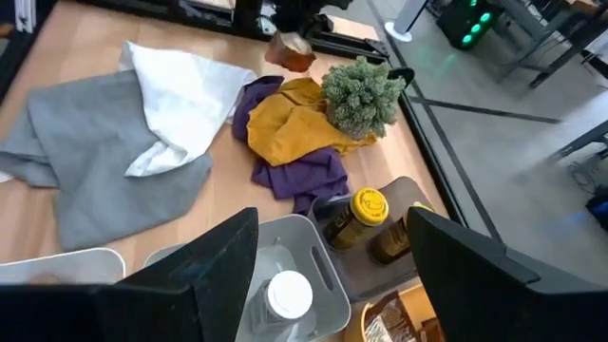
Teleop here, how wide is the white-capped jar so I can set the jaws (mm)? Number only.

45

